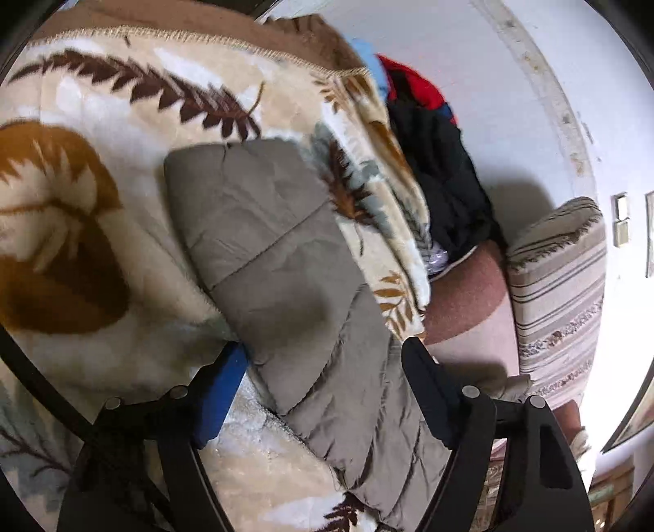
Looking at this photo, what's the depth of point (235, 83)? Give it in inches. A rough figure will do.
7 in
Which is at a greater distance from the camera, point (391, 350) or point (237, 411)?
point (391, 350)
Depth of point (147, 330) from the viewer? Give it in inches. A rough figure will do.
3 in
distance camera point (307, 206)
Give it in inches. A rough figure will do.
7 in
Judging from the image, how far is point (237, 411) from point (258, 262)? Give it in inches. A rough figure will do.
3 in
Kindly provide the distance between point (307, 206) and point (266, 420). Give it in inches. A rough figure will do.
5 in
